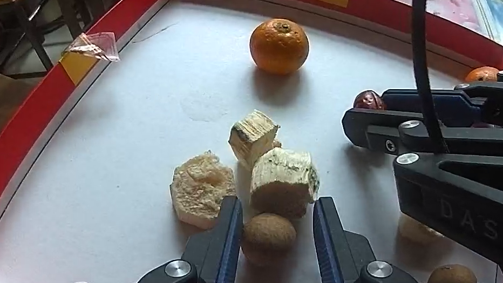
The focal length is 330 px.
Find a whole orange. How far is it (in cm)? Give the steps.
Pixel: (279, 46)
Opposite edges: (249, 47), (308, 47)
Apparent size = 308 - 249 = 59 px
Actual size: about 3.3 cm
Distance = focal length * actual size / apparent size = 330 * 3.3 / 59 = 18.5 cm
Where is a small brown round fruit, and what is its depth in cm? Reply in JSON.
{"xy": [269, 237], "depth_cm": 11.3}
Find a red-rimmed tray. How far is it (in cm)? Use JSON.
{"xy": [10, 148], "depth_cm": 13.2}
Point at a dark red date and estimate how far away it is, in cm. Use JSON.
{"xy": [367, 100], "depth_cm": 16.6}
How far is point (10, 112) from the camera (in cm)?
55.8
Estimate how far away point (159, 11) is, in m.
0.228
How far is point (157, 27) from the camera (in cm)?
21.7
